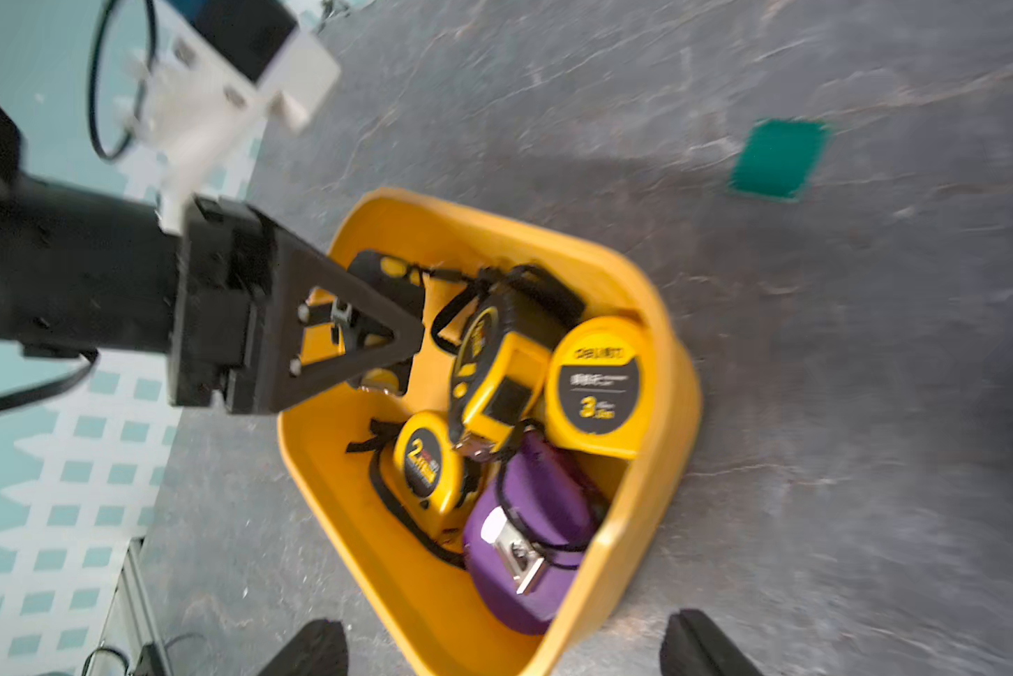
What's the minimum gripper opening that fits around the small green card seen at 776,163?
=> Around 0.029 meters across.
How far away does the small green card seen at 776,163 sit from the point where this was shot?
=> I'd say 0.193 meters.
